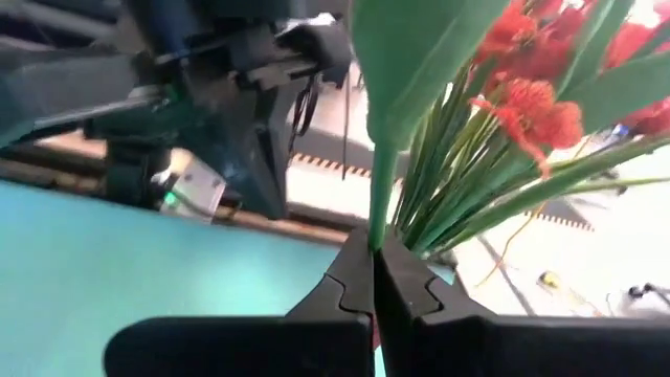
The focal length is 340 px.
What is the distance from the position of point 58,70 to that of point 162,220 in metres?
0.264

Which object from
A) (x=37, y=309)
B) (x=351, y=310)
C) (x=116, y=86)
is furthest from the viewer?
(x=37, y=309)

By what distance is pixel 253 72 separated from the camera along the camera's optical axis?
0.557ft

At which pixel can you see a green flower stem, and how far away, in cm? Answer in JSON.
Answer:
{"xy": [384, 178], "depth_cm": 9.1}

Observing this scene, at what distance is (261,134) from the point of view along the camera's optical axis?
0.600ft

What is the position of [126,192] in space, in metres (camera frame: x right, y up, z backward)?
(-0.208, -0.002, -0.325)

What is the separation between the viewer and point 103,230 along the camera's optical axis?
0.309 metres

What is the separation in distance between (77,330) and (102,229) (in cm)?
9.8

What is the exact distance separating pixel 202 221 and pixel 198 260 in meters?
0.049

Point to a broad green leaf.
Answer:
(424, 47)

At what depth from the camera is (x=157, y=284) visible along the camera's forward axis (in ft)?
0.957

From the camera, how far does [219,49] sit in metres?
0.157

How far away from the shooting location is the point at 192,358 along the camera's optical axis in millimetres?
36

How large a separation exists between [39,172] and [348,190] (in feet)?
1.222

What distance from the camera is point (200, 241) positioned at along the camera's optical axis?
0.343 meters

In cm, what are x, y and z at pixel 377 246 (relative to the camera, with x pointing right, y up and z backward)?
(1.0, -1.5, -9.2)

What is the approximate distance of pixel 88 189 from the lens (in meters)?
0.334

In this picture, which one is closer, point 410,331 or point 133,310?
point 410,331

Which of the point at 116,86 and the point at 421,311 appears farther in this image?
the point at 116,86
